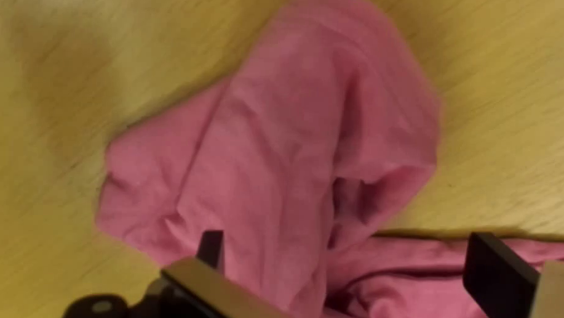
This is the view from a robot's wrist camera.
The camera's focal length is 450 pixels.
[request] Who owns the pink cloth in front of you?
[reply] I can't tell from the photo.
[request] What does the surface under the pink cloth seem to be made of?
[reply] Wood, by its look.
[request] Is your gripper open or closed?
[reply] My gripper is open.
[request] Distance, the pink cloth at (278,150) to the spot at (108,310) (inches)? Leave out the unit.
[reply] 4.7
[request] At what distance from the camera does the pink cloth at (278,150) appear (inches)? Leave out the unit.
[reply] 8.1
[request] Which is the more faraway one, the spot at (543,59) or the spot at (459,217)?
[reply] spot at (459,217)
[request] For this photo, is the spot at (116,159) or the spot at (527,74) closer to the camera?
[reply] spot at (527,74)
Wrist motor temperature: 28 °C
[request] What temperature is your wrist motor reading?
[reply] 28 °C
